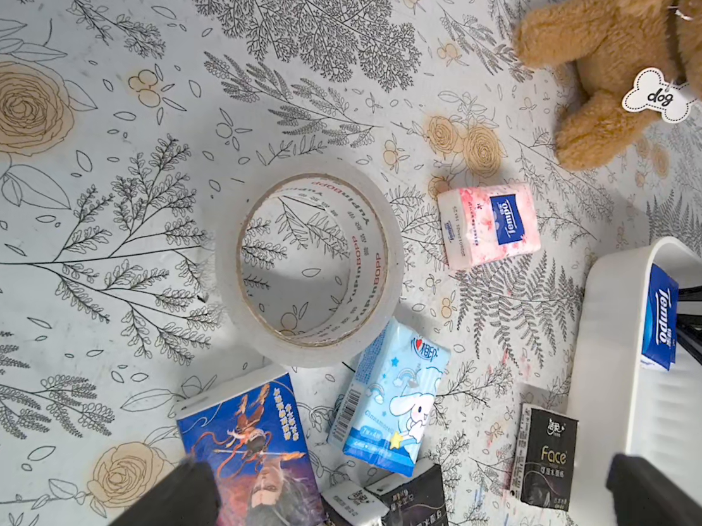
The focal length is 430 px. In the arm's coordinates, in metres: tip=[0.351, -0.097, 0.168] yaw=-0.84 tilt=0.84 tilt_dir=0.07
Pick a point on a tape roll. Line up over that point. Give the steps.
Tape roll: pixel (308, 260)
Spot straight below the gripper: (247, 389)
Error right in the picture ≈ 0.039 m
Error up in the picture ≈ 0.062 m
Picture right, in the arm's axes = (cos(yaw), sin(yaw)) = (cos(-0.84), sin(-0.84)) = (0.667, -0.745)
Picture up, in the arm's axes = (-sin(yaw), cos(yaw)) = (0.745, 0.667)
Move = error right · picture right + error up · picture up = 0.039 · (0.667, -0.745) + 0.062 · (0.745, 0.667) = (0.072, 0.012) m
Target = tip + move = (0.351, -0.097) + (0.072, 0.012) = (0.423, -0.085) m
Length of the move = √(0.072² + 0.012²) = 0.073 m
Lined up before the move (within 0.02 m)? 0.073 ≥ 0.02, so no
